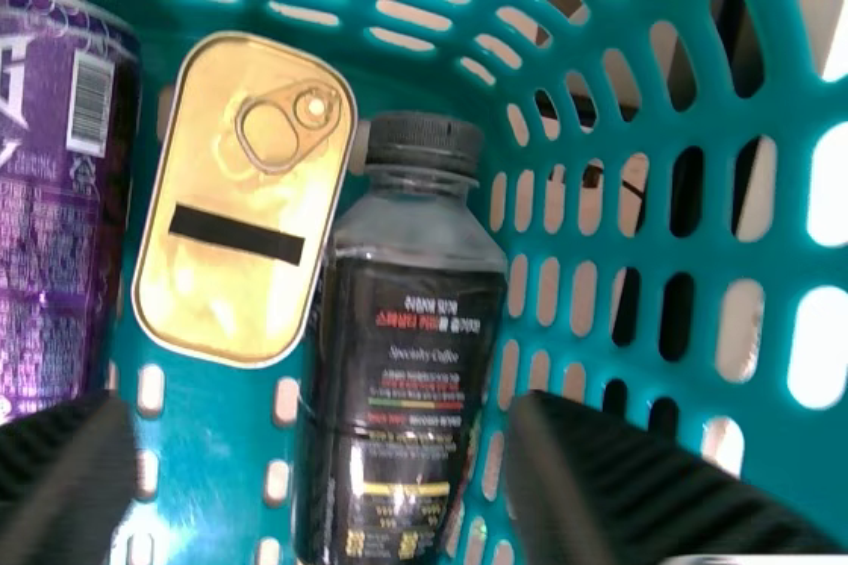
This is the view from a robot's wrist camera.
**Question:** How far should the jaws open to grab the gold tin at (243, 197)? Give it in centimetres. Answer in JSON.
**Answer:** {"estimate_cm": 5.3}

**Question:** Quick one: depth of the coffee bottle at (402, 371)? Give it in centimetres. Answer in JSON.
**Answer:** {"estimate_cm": 18.5}

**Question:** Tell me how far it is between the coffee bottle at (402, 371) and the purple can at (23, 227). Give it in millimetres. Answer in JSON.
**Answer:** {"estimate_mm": 116}

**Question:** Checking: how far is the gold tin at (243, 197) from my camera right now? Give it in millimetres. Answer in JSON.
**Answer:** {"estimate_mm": 179}

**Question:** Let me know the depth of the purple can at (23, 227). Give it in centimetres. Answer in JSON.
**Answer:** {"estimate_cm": 16.3}

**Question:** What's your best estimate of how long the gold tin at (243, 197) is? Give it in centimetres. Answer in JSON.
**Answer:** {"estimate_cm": 9.6}

